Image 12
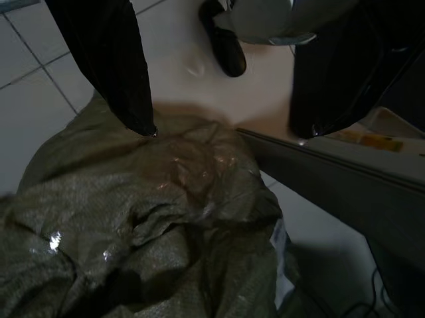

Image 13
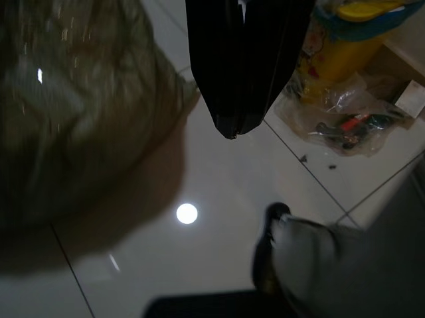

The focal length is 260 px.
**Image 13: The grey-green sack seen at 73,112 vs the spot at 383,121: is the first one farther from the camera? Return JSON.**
{"estimate": false}

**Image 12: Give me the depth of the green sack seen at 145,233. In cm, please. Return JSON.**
{"estimate_cm": 29.2}

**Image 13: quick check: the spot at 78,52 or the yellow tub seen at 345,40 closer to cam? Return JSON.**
{"estimate": "spot at 78,52"}

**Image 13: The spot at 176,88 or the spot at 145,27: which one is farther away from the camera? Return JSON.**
{"estimate": "spot at 176,88"}

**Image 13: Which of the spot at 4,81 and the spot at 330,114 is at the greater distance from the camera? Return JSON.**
{"estimate": "spot at 330,114"}

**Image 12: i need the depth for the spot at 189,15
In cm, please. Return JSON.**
{"estimate_cm": 65.2}

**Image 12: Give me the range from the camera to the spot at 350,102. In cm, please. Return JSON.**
{"estimate_cm": 8.9}

